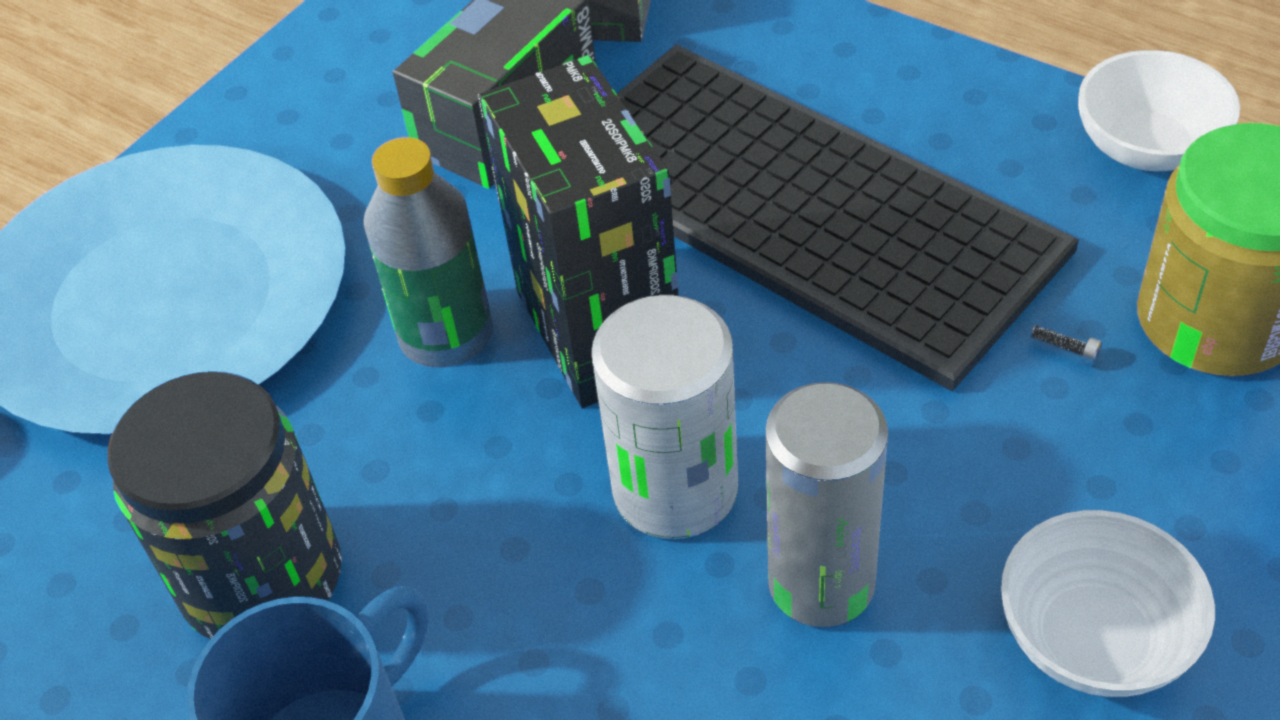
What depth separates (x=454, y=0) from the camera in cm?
111.2

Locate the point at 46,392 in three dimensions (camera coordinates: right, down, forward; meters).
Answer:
(-0.335, 0.018, 0.891)

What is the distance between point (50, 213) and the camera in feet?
3.212

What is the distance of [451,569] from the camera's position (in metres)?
0.812

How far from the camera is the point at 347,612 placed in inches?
27.55

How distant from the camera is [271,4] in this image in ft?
7.161

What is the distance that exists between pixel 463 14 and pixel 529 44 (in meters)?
0.054

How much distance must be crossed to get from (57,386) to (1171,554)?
0.607 metres

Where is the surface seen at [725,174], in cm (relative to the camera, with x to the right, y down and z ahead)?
(5.2, -11.2, 95.7)

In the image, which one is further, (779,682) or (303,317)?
(303,317)

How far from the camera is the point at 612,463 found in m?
0.788

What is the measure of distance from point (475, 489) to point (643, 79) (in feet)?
1.054

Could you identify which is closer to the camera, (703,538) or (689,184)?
(703,538)

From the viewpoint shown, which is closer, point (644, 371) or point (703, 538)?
point (644, 371)

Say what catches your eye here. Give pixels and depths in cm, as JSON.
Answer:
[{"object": "plate", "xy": [160, 280], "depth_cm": 95.3}, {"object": "bowl", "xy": [1153, 107], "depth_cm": 98.4}]

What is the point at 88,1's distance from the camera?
2.217 meters

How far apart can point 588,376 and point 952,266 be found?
221 millimetres

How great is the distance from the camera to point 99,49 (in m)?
2.147
